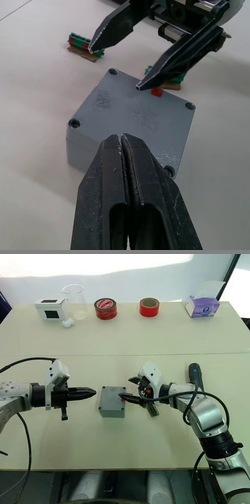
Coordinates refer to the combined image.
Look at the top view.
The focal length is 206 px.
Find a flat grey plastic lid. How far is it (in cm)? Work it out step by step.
Pixel: (134, 112)
Endpoints: (87, 97), (186, 140)
Span in the image = √((186 - 87)² + (140 - 97)²) = 108 px
Actual span ≈ 6.8 cm
Depth = focal length × actual span / span in the image = 206 × 6.8 / 108 = 13.0 cm
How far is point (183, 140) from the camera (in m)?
0.127
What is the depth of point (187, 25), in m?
0.153
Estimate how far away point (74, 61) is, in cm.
22.1
